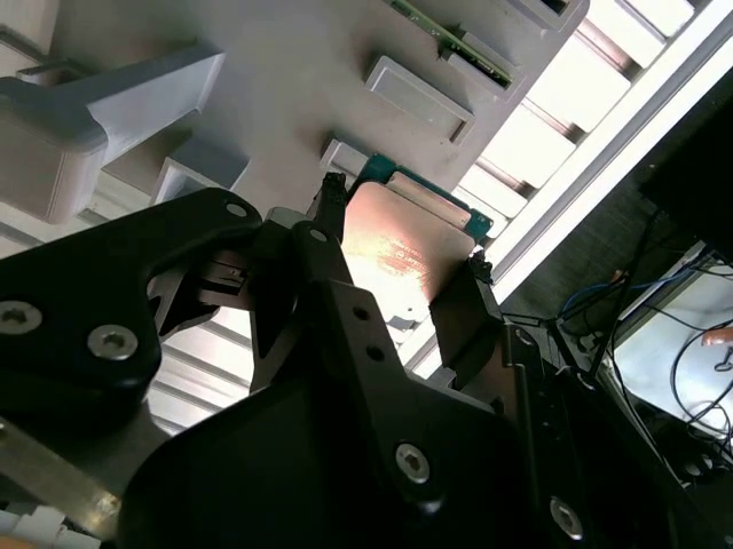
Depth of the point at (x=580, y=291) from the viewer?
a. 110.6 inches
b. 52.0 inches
b

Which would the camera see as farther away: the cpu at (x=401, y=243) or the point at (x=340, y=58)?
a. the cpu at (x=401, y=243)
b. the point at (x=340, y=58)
b

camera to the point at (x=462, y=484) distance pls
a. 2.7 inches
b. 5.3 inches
a

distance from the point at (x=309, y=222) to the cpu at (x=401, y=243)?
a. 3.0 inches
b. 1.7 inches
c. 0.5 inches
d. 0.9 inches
b

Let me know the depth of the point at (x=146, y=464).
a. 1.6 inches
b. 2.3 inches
b

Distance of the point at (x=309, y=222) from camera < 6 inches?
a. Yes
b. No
a

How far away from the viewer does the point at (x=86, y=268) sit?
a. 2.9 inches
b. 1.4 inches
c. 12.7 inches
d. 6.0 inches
a

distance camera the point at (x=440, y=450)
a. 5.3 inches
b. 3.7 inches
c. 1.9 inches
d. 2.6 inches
d

